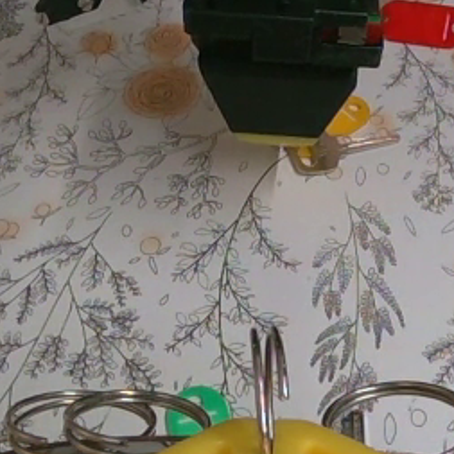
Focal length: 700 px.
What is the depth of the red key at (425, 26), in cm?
35.8
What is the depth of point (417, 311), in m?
0.28
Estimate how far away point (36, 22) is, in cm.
40.3
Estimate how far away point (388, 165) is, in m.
0.32
